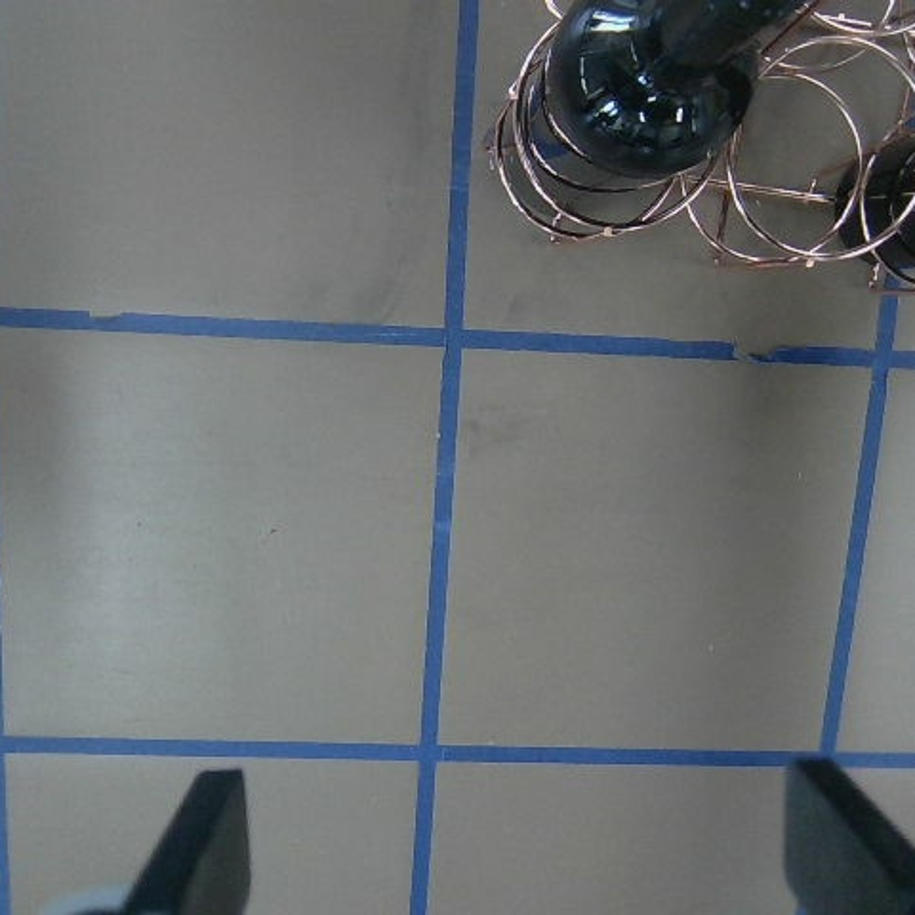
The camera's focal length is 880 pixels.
depth of the bottle at 645,77
(1) 10.8 inches
(2) 7.1 inches
1
To point directly at the bottle at 645,77, which way does the arm need to shift in the wrist camera view, upward or downward?
(1) up
(2) down
1
Left or right of the gripper: the bottle at 645,77?
(1) left
(2) right
2
